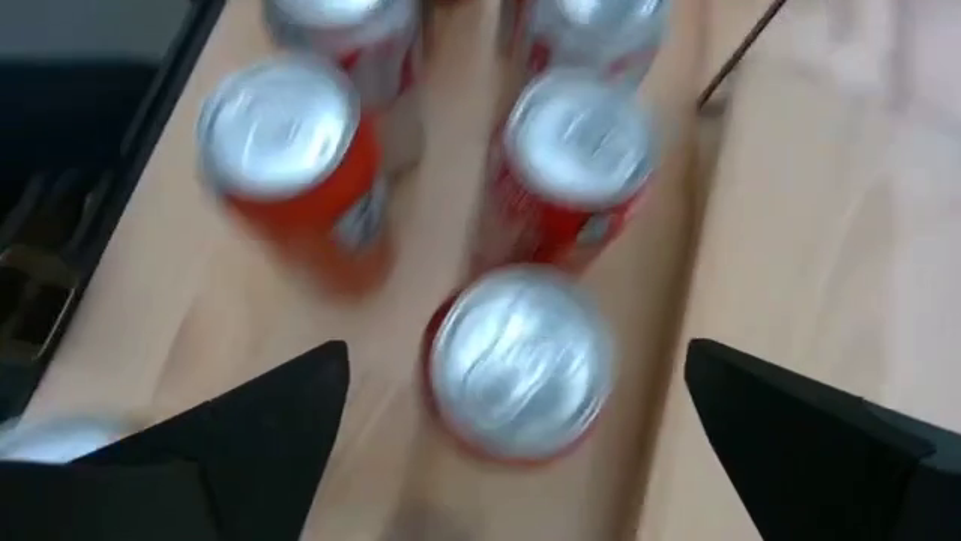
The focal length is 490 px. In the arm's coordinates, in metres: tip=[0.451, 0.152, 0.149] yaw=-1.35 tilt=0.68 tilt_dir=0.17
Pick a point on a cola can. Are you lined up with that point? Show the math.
Cola can: pixel (518, 340)
Going straight down, the gripper lands at: (507, 375)
Gap right in the image: about 0.003 m
Gap up in the image: about 0.011 m
Image right, in the arm's axes = (cos(yaw), sin(yaw)) = (cos(-1.35), sin(-1.35)) = (0.219, -0.976)
Image up, in the arm's axes = (-sin(yaw), cos(yaw)) = (0.976, 0.219)
Move = gap right * image right + gap up * image up = 0.003 * (0.219, -0.976) + 0.011 * (0.976, 0.219) = (0.011, -0.001) m
New position = tip + move = (0.451, 0.152) + (0.011, -0.001) = (0.462, 0.151) m
Distance to move = sqrt(0.011^2 + (-0.001)^2) = 0.011 m
Lined up (within 0.02 m)? 0.011 < 0.02, so yes
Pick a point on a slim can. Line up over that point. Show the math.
Slim can: pixel (586, 35)
Going straight down, the gripper lands at: (507, 375)
Gap right in the image: about 0.036 m
Gap up in the image: about 0.137 m
Image right, in the arm's axes = (cos(yaw), sin(yaw)) = (cos(-1.35), sin(-1.35)) = (0.219, -0.976)
Image up, in the arm's axes = (-sin(yaw), cos(yaw)) = (0.976, 0.219)
Move = gap right * image right + gap up * image up = 0.036 * (0.219, -0.976) + 0.137 * (0.976, 0.219) = (0.142, -0.005) m
New position = tip + move = (0.451, 0.152) + (0.142, -0.005) = (0.593, 0.147) m
Distance to move = sqrt(0.142^2 + (-0.005)^2) = 0.142 m
Lined up before moving (within 0.02 m)? 0.142 >= 0.02, so no
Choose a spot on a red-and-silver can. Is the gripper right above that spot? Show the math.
Red-and-silver can: pixel (572, 152)
Going straight down, the gripper lands at: (507, 375)
Gap right in the image: about 0.025 m
Gap up in the image: about 0.078 m
Image right, in the arm's axes = (cos(yaw), sin(yaw)) = (cos(-1.35), sin(-1.35)) = (0.219, -0.976)
Image up, in the arm's axes = (-sin(yaw), cos(yaw)) = (0.976, 0.219)
Move = gap right * image right + gap up * image up = 0.025 * (0.219, -0.976) + 0.078 * (0.976, 0.219) = (0.082, -0.007) m
New position = tip + move = (0.451, 0.152) + (0.082, -0.007) = (0.533, 0.145) m
Distance to move = sqrt(0.082^2 + (-0.007)^2) = 0.082 m
Lined up (within 0.02 m)? 0.082 >= 0.02, so no
